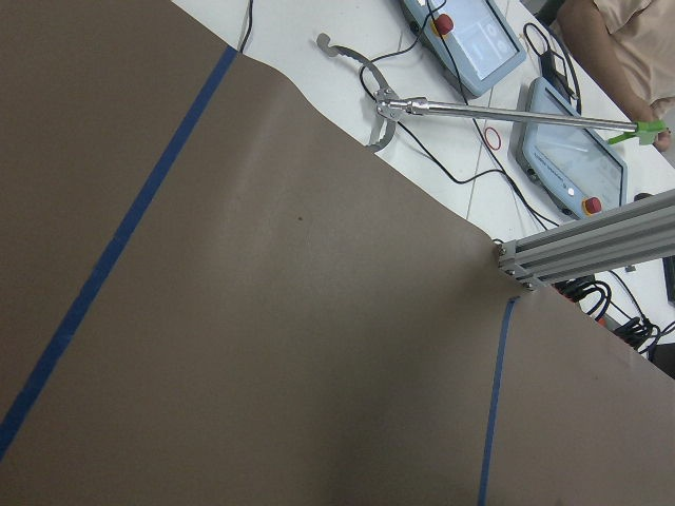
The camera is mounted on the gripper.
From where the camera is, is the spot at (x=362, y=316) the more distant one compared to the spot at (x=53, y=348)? Yes.
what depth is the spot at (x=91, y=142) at Roughly 0.354 m.
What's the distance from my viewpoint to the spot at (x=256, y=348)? Roughly 0.385 m.
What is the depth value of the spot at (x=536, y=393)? Roughly 0.560 m.
